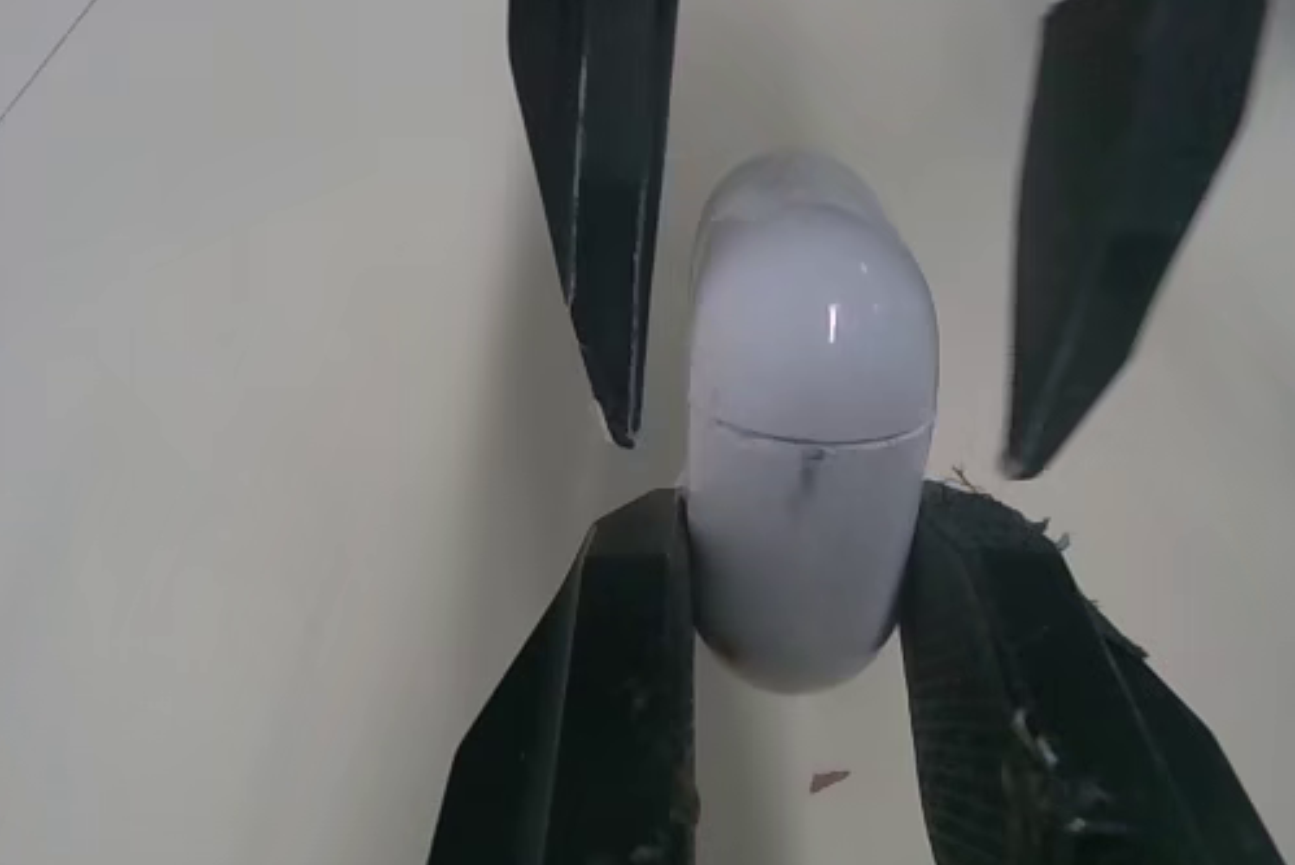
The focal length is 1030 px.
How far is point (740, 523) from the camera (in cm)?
7.9
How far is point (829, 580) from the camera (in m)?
0.08
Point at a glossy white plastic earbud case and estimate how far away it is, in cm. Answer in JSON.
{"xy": [810, 351], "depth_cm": 7.3}
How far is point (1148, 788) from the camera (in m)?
0.06
